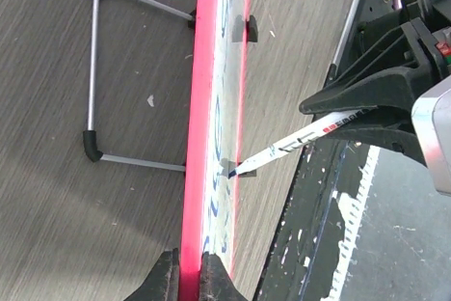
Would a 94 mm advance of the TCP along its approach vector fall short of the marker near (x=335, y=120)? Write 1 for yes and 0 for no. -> 1
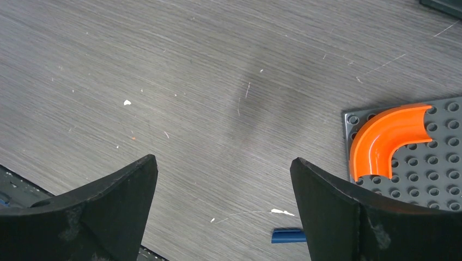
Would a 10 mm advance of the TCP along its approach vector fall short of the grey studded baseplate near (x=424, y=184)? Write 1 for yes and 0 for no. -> 1
